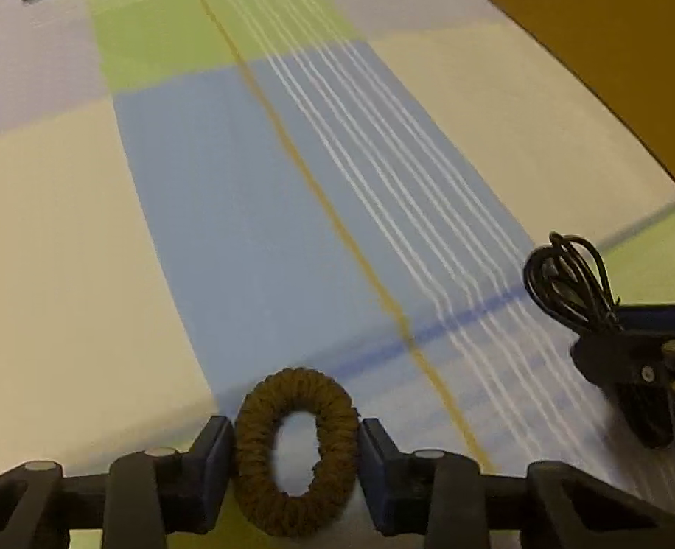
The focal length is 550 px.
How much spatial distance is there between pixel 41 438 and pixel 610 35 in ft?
1.131

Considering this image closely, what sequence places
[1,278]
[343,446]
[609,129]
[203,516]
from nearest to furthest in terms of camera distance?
[203,516] → [343,446] → [1,278] → [609,129]

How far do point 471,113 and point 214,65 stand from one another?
13.6 cm

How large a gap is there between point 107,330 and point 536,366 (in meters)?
0.155

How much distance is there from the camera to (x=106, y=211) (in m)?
0.207

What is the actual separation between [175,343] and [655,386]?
169 mm

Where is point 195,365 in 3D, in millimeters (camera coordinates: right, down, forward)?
(-47, 30, 176)

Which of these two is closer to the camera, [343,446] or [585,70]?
[343,446]

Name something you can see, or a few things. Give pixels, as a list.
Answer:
- brown fabric hair tie (297, 455)

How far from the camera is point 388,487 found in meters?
0.109

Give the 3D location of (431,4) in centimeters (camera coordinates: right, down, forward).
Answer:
(6.6, -18.4, 34.0)

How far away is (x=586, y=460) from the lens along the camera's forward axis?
0.569 ft

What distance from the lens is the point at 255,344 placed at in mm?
184

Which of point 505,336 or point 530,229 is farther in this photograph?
point 530,229

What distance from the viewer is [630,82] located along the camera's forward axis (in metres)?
0.276

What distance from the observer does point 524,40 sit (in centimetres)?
33.2

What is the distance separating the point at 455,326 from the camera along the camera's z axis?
0.650ft

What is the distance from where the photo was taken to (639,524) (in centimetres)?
7.2
